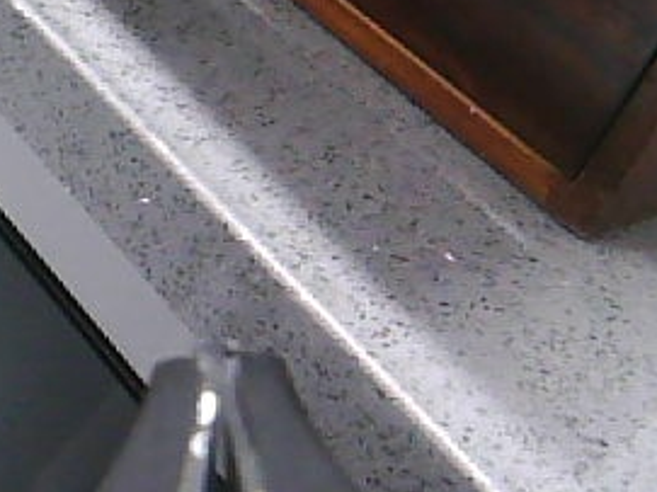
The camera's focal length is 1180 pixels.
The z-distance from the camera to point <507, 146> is 39.4cm.
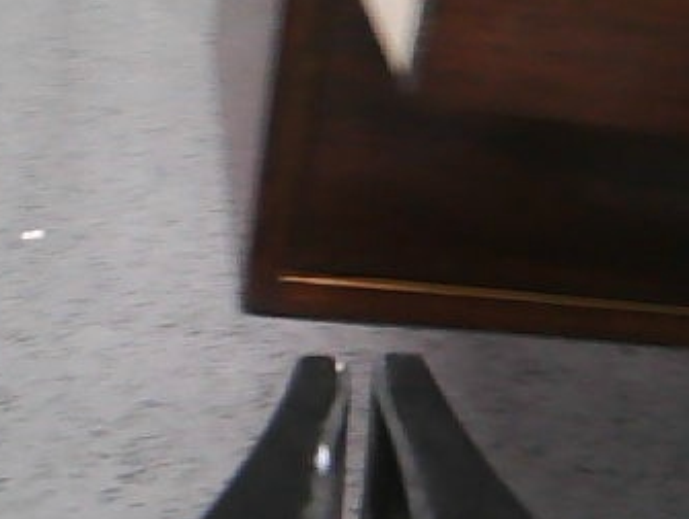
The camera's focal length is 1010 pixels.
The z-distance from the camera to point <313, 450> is 9.1cm.
